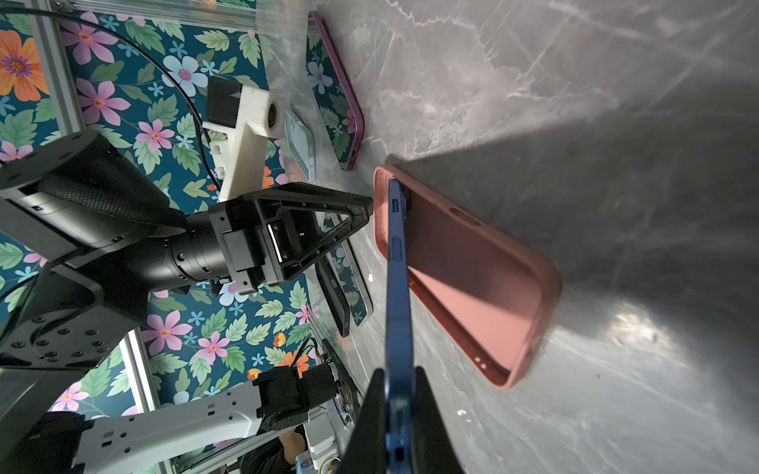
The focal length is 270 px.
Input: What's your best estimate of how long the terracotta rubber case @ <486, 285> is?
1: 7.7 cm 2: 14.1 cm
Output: 2
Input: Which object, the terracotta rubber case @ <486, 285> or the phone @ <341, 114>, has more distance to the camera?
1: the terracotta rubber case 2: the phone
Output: 2
